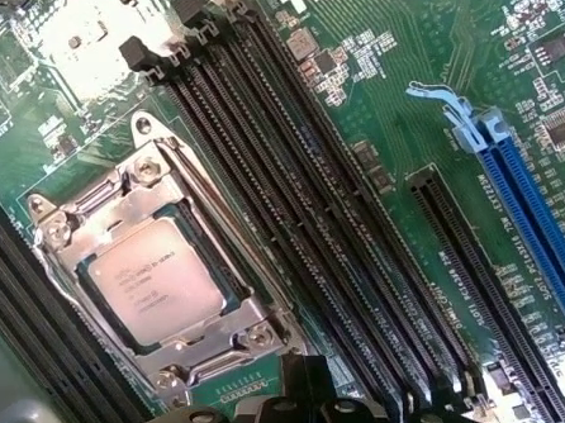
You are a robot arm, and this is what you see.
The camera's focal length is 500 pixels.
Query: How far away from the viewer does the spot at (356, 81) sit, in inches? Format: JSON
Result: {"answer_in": 5.7}
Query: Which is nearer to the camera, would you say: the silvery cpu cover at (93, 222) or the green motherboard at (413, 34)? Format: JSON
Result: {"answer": "green motherboard"}
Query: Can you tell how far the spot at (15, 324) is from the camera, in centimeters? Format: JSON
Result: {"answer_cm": 19.6}
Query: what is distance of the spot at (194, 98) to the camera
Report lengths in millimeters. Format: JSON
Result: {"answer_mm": 153}
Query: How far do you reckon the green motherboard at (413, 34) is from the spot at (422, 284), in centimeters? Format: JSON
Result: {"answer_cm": 7.3}
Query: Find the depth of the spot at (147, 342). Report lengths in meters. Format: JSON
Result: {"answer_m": 0.180}
